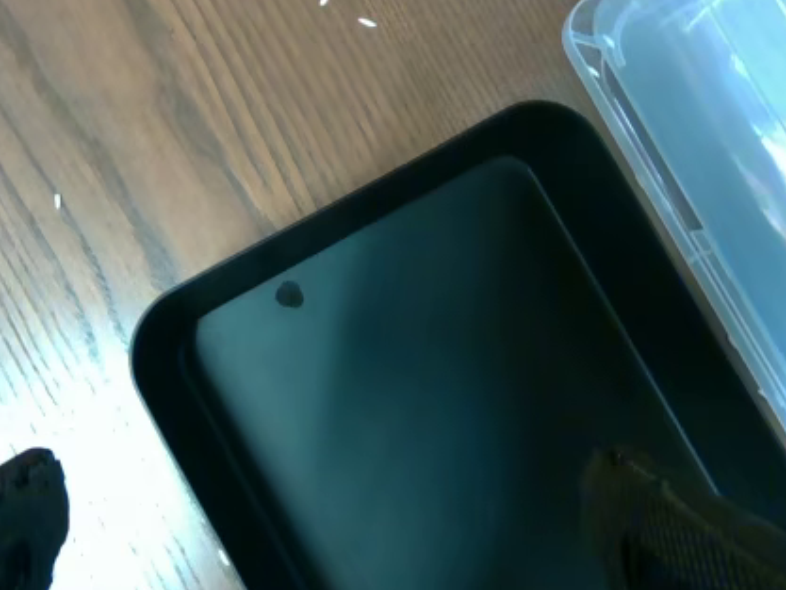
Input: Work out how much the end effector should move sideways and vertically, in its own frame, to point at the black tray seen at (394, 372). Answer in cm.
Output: right: 3.1, then down: 7.9
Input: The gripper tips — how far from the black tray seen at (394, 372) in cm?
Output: 16.1
